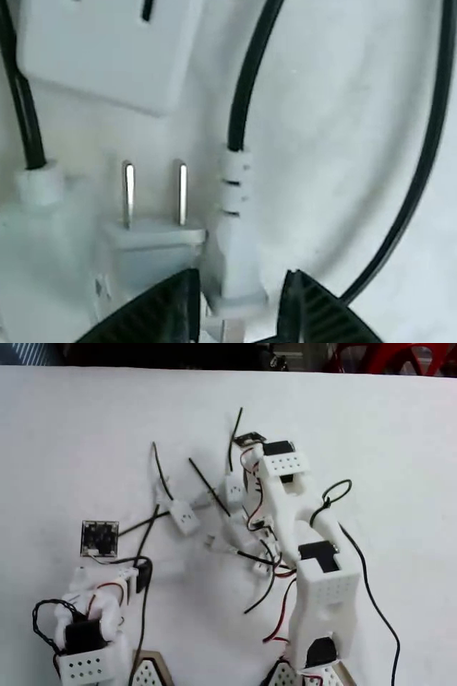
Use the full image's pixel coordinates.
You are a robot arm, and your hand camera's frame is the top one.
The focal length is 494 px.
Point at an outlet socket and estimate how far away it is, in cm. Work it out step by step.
Pixel: (113, 25)
Endpoints: (18, 20), (192, 40)
Span in pixels = √((192 - 18)² + (40 - 20)²) = 175 px
Real span ≈ 3.0 cm
Distance from the camera = focal length · real span / span in pixels = 494 · 3.0 / 175 = 8.5 cm
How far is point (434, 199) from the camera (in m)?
0.12
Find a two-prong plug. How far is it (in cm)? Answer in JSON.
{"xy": [152, 231], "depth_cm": 11.9}
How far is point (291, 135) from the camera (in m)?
0.12
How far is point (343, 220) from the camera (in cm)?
12.7
